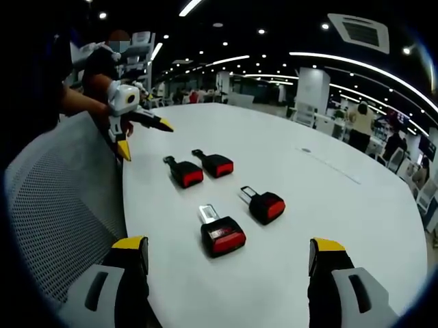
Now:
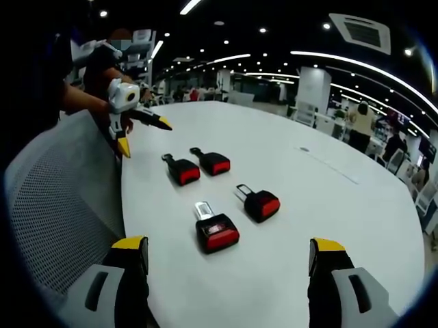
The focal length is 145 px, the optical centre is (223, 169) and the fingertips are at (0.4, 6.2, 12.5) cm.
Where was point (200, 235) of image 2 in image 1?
[205, 239]
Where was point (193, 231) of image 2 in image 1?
[198, 235]
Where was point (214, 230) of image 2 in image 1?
[220, 234]
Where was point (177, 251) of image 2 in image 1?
[180, 254]
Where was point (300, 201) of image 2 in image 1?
[303, 202]
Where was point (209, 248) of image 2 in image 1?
[215, 252]
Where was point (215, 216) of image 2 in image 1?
[221, 219]
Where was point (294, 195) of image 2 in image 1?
[296, 195]
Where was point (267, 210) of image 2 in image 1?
[272, 212]
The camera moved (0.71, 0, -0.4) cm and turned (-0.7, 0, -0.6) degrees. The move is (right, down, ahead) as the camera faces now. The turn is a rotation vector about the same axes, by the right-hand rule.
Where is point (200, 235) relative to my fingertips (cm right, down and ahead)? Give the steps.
Match in image 1: (205, 239)
Lens distortion: small
Corrected for the turn = (205, 239) rotated by (0.7, 0, 0.6) degrees = (204, 237)
Disparity in x = 204 - 200 = 4 px, too small to triangulate
Depth ≈ 17.9 cm
Right of the camera ≈ -3.1 cm
Down from the camera ≈ 8.9 cm
Offset = (right, down, depth) - fingertips = (-3.1, 8.9, 17.9) - (0.4, 6.2, 12.5) = (-3.5, 2.7, 5.4) cm
Between the fingers? no
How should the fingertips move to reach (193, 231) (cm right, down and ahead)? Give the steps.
Match in image 1: (198, 235)
Lens distortion: small
Corrected for the turn = (198, 235) rotated by (0.7, 0, 0.6) degrees = (197, 233)
Disparity in x = 197 - 193 = 4 px, too small to triangulate
Depth ≈ 20.2 cm
Right of the camera ≈ -4.5 cm
Down from the camera ≈ 9.5 cm
Offset = (right, down, depth) - fingertips = (-4.5, 9.5, 20.2) - (0.4, 6.2, 12.5) = (-4.9, 3.3, 7.7) cm
Between the fingers? no
